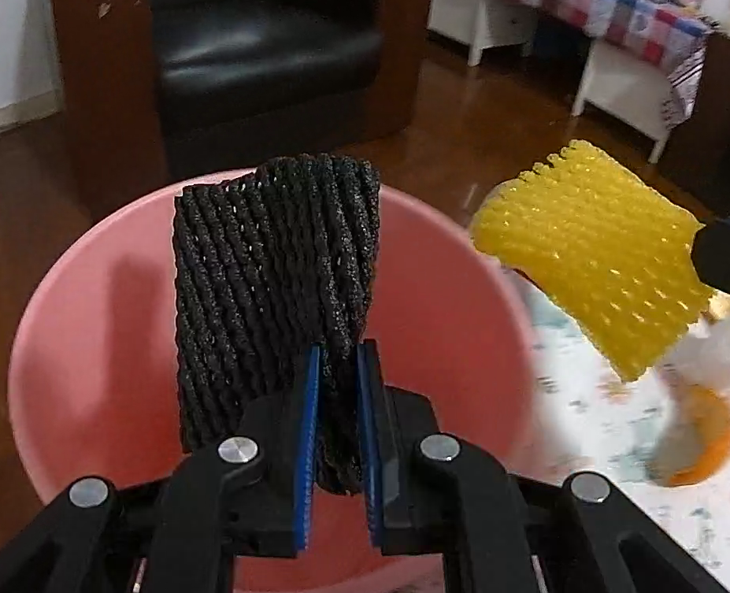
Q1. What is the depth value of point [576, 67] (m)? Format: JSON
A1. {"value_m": 1.966}

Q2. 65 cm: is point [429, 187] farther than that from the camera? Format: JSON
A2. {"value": true}

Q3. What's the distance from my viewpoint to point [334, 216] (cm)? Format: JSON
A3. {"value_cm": 13.5}

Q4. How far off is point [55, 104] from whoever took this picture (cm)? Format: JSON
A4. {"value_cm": 130.2}

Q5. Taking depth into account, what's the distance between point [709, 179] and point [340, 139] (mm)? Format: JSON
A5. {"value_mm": 1195}

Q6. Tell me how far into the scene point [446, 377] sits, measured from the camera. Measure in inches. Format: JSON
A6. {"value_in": 10.5}

